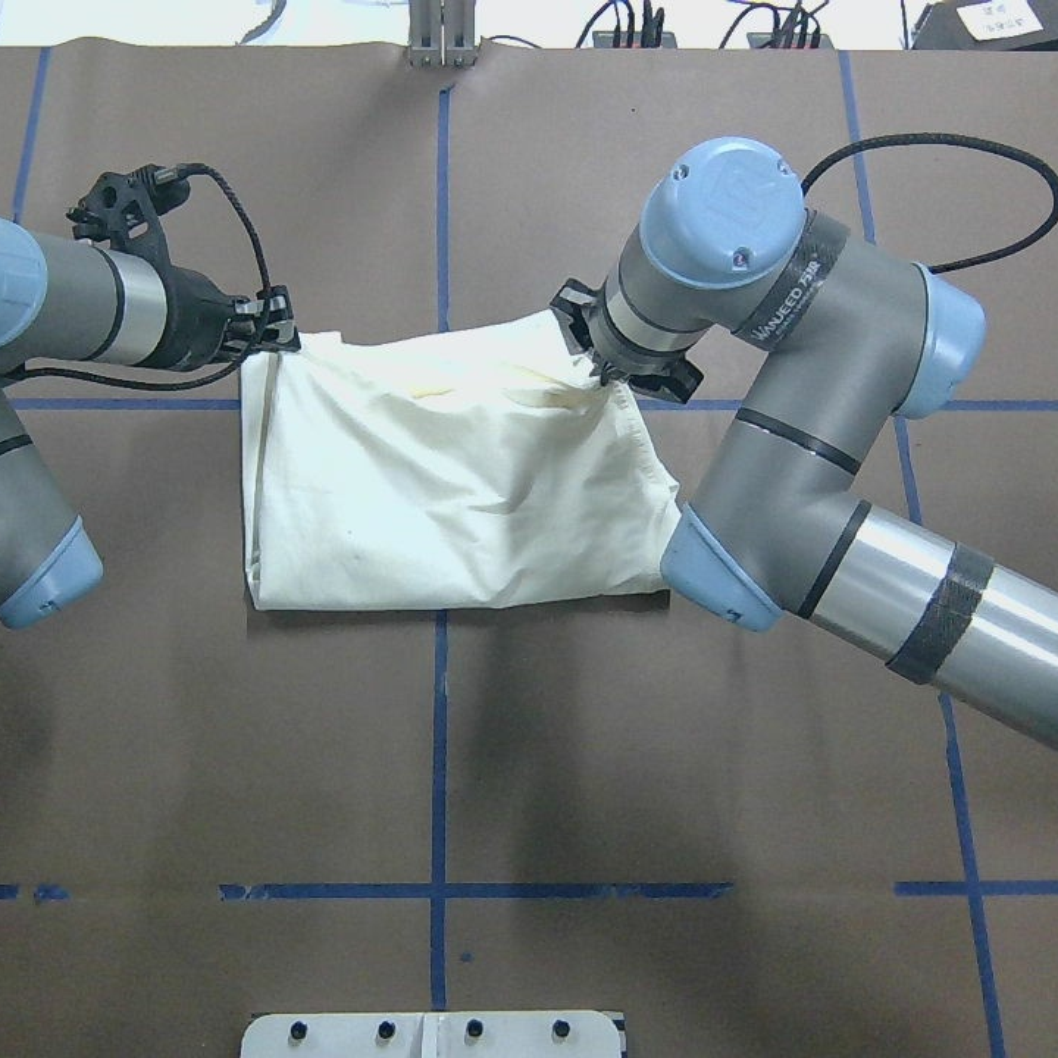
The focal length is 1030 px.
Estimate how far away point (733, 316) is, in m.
0.569
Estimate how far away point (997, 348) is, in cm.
92.9
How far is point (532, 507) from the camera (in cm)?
85.3
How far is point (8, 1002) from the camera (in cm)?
72.8
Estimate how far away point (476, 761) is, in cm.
79.2
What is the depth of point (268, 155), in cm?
99.0
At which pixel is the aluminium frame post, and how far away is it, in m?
(441, 33), 0.992 m
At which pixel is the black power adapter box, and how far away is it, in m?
(942, 25), 1.122 m
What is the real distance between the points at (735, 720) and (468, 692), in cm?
21.0
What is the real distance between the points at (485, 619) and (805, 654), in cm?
25.8
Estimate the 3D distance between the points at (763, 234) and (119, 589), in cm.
56.8
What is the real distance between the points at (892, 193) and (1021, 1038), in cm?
72.7
